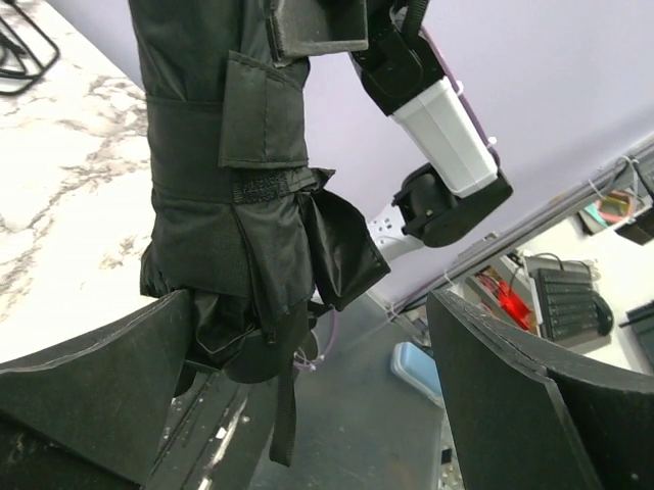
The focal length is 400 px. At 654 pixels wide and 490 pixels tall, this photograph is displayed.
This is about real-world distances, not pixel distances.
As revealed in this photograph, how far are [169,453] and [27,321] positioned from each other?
24.1 cm

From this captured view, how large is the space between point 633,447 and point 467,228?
18.05 inches

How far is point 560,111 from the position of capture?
68.5 centimetres

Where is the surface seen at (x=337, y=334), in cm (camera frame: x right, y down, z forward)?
(1.7, 17.6, 83.5)

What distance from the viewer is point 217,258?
13.0 cm

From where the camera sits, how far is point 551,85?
2.188 feet

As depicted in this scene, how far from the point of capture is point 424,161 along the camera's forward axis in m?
0.807

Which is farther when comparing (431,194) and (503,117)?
(503,117)

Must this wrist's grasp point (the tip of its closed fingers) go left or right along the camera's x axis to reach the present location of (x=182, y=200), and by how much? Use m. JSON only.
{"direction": "left", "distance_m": 0.040}

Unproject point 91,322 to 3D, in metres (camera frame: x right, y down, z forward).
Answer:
(-0.319, 0.097, 0.530)

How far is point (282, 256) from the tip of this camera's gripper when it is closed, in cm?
2.6

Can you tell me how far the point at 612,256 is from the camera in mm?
2787

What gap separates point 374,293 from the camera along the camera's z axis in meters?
0.998

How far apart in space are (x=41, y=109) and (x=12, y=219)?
231 mm

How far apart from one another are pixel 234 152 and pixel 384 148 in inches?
28.90

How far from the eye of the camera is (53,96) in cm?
68.4

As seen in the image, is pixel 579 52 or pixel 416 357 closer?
pixel 579 52

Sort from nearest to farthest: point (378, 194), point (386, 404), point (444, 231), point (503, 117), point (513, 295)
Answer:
point (444, 231) < point (503, 117) < point (386, 404) < point (378, 194) < point (513, 295)

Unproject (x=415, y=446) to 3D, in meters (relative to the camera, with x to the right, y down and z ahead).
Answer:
(0.174, 0.400, 0.807)

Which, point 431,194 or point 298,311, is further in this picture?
point 431,194

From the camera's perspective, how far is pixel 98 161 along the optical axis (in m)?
0.672

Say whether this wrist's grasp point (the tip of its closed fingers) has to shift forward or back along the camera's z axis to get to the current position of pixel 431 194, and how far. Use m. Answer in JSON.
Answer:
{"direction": "forward", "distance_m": 0.349}

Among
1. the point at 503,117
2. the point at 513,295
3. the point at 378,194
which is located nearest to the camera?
the point at 503,117

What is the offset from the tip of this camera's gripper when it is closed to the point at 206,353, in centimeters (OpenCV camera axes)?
(-3.6, 1.7, -1.2)

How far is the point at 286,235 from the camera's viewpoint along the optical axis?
131 mm

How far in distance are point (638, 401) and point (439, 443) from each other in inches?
36.54
